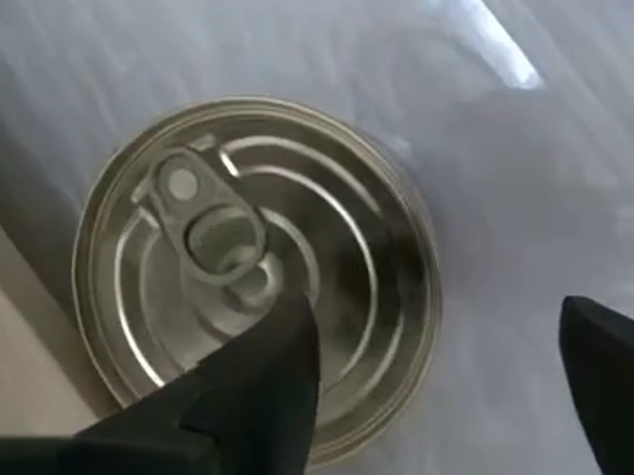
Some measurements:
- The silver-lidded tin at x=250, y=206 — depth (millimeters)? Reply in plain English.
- The camera is 116 mm from the silver-lidded tin.
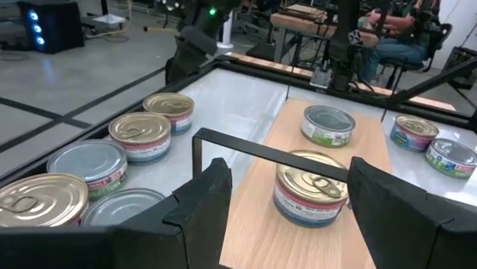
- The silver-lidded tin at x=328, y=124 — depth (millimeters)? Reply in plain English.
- The camera is 441 mm from the silver-lidded tin at x=328, y=124.
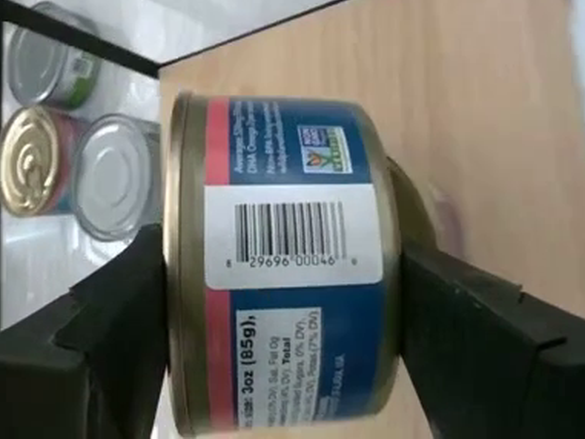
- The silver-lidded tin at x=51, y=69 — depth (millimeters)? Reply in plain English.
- The camera is 389 mm from the silver-lidded tin at x=51, y=69.
